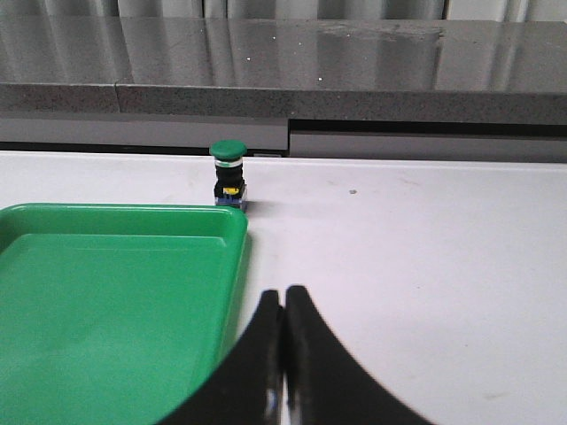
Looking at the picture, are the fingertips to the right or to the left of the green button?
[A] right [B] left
[A]

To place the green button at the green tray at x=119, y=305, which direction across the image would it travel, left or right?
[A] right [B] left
[B]

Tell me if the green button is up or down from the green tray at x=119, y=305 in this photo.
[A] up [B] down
[A]

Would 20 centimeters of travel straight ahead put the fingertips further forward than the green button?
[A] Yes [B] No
[B]

